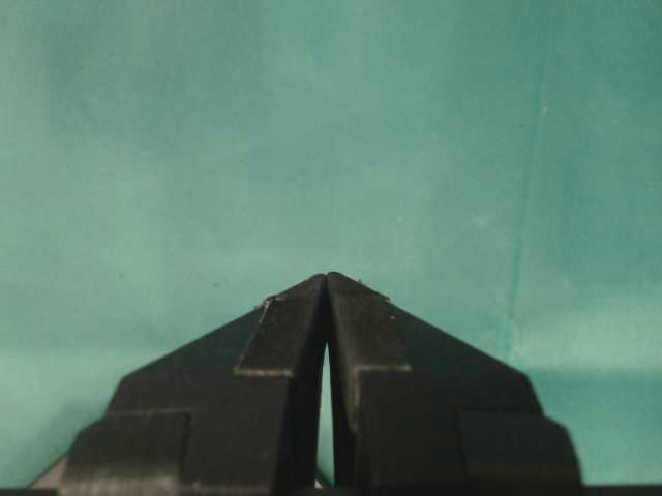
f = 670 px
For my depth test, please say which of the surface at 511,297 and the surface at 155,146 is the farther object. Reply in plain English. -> The surface at 511,297 is further.
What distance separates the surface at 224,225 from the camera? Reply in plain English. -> About 0.287 m.
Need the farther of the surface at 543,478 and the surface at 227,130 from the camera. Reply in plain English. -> It would be the surface at 227,130.
